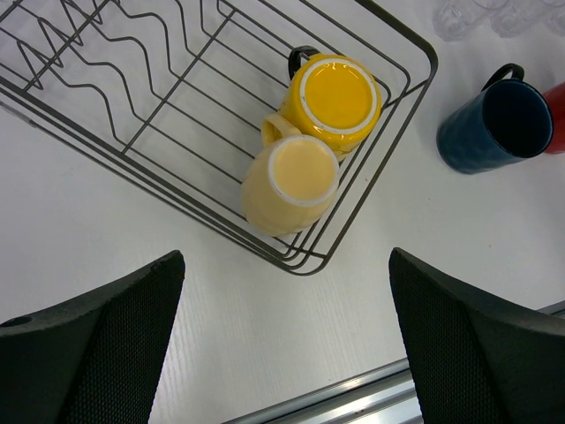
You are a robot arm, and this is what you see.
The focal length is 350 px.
Query: If the hand sits mid-frame, which side of it, right or left, has less room to spare because of the dish rack at 160,88?
Result: left
Query: Suppose the lens faces north horizontally: is the dark blue mug more to the west or east of the image centre?
Result: east
